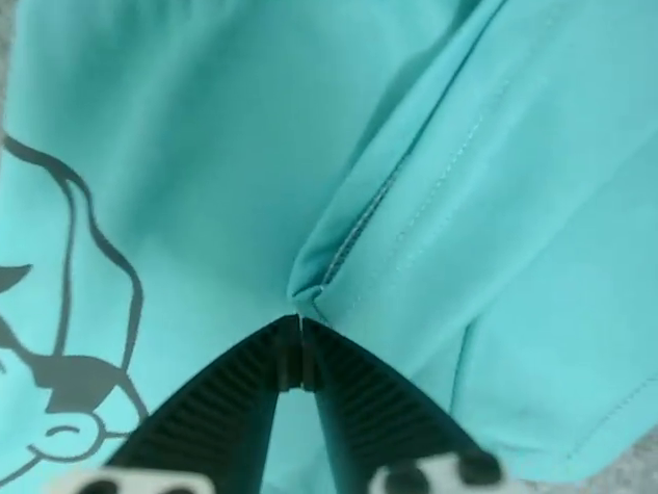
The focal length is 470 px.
distance camera to point (x=393, y=291)	13.2 centimetres
farther from lens, point (x=611, y=375) or point (x=394, y=403)	point (x=611, y=375)
distance camera to point (x=287, y=286)	14.2 centimetres
